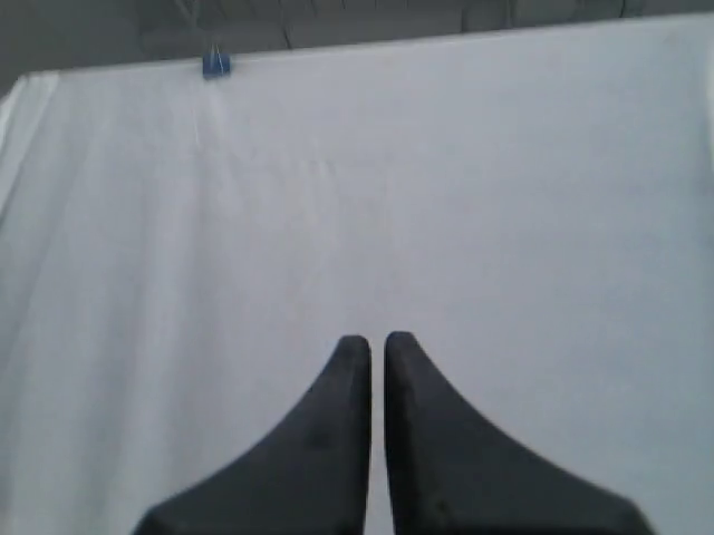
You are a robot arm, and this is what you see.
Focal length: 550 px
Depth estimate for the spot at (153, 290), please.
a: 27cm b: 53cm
b: 53cm
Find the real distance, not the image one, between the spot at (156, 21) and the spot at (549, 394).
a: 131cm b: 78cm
a: 131cm
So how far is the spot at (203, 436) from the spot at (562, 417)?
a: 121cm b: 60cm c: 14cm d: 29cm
d: 29cm
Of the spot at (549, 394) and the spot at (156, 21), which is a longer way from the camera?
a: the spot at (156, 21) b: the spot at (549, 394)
a: the spot at (156, 21)
